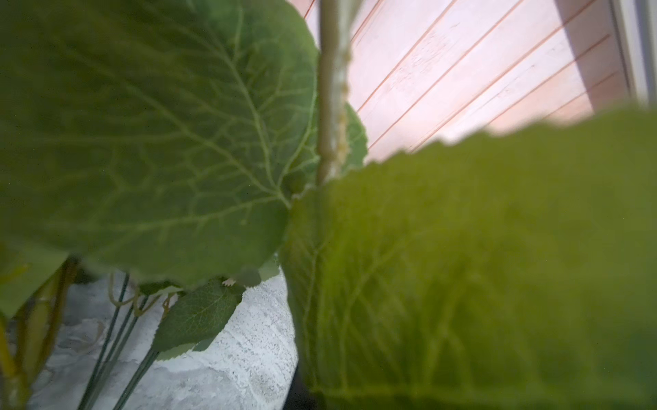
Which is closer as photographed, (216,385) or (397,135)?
(216,385)

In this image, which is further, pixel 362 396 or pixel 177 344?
pixel 177 344

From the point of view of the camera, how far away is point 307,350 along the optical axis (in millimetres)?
70

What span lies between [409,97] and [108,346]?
0.448 metres

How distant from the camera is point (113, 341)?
0.493 feet

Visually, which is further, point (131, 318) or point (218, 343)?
point (218, 343)

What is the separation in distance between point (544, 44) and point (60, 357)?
0.594 meters

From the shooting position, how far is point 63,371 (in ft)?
0.436

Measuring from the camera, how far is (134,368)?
15.1 centimetres

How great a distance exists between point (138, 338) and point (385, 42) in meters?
0.406

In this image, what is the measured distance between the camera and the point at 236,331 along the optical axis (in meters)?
0.198

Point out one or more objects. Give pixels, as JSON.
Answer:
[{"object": "thick stalk", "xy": [327, 106]}]

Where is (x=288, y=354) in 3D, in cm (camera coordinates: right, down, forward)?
(-3.1, 12.6, 21.6)

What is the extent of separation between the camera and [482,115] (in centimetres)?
41.0

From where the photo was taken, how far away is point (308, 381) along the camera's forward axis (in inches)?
2.69

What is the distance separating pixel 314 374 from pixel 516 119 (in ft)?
1.763

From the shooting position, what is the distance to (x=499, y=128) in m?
0.430

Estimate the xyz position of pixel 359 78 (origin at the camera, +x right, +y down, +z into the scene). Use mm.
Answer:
(58, -193, 355)
